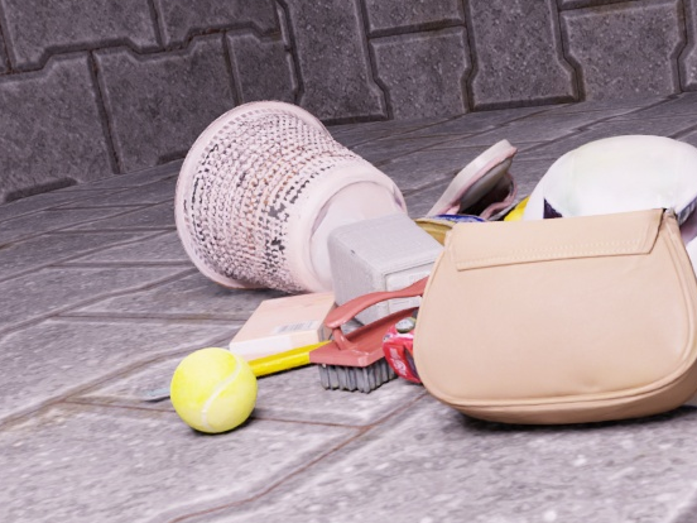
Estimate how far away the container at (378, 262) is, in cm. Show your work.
Endpoints: (328, 247), (443, 247)
True span ≈ 11.1 cm
Apparent span = 443 - 328 = 115 px
Focal length ≈ 1160 px
Depth = focal length * true span / apparent span = 1160 * 11.1 / 115 = 112.0 cm
